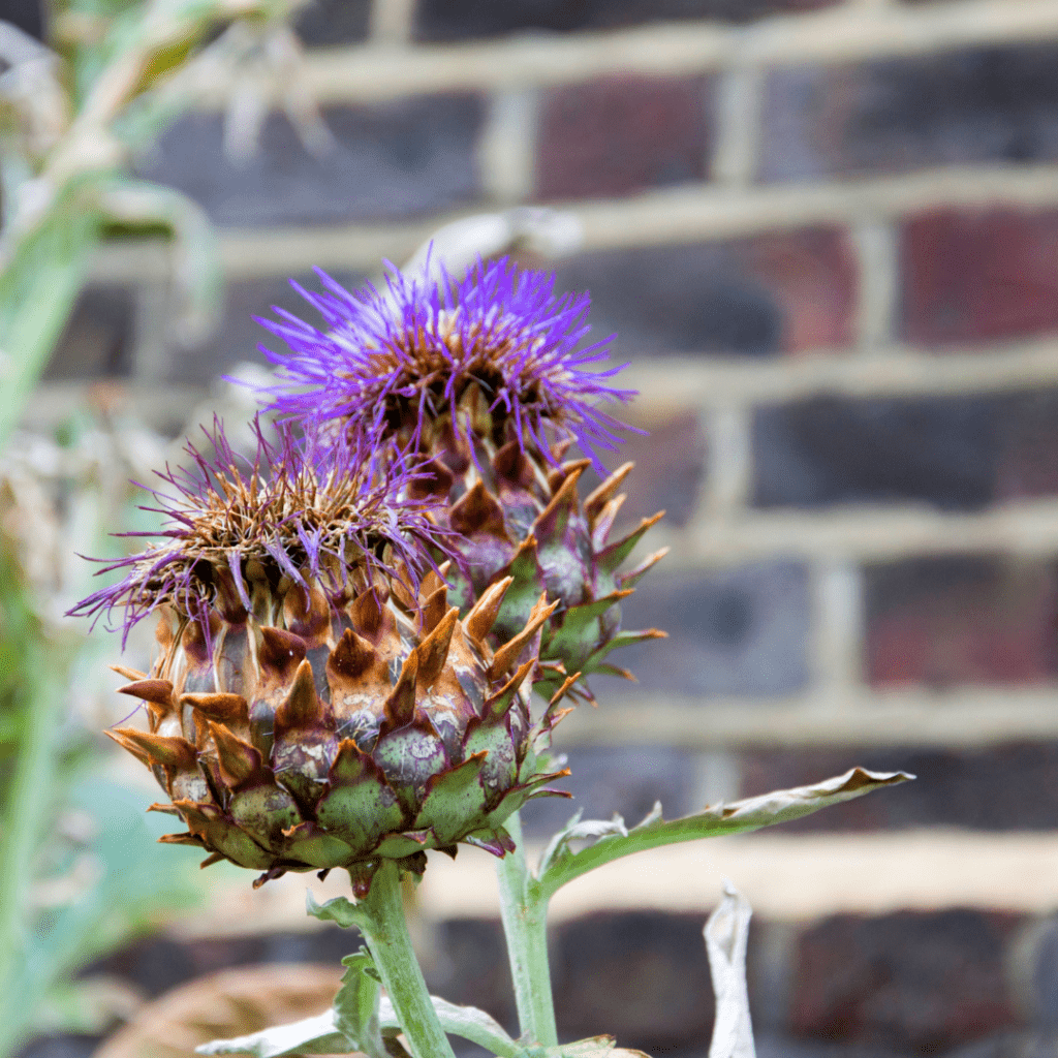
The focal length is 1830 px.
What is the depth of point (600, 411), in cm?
62.0
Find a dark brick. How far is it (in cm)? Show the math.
Location: (334, 181)
Edges: (146, 175), (473, 152)
Apparent size = √((473 − 146)² + (175 − 152)²) = 328 px
True size ≈ 20.4 cm
Distance from the camera = focal length × true size / apparent size = 1830 × 20.4 / 328 = 113.8 cm
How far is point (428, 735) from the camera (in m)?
0.51
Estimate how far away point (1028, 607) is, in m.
1.00
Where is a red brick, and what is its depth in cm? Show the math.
Location: (723, 296)
Edges: (561, 287), (854, 291)
Apparent size = √((854 − 561)² + (291 − 287)²) = 293 px
True size ≈ 17.1 cm
Distance from the camera = focal length × true size / apparent size = 1830 × 17.1 / 293 = 106.8 cm
